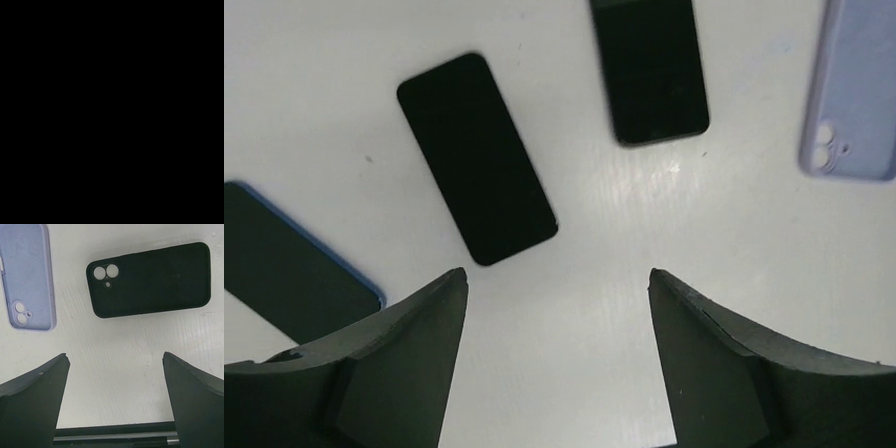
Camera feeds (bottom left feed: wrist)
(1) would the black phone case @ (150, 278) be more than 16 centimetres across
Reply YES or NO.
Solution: NO
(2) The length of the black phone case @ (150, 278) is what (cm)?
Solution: 15 centimetres
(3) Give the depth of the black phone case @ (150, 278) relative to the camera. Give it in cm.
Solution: 24 centimetres
